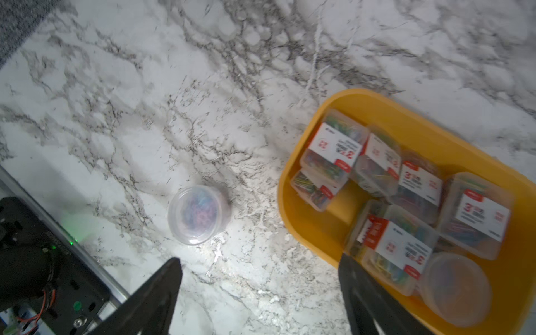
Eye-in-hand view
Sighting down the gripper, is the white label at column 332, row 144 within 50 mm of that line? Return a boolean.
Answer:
False
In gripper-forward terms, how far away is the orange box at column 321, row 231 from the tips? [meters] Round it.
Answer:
0.12 m.
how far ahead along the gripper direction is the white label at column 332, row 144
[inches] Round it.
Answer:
5 in.
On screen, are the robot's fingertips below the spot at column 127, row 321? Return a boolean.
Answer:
False.
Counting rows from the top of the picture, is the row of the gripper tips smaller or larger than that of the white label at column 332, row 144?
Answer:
Larger.
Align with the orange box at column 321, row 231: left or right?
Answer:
Right.
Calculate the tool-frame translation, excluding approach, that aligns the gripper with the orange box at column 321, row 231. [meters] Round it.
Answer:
0.08 m to the right; 0.09 m down.
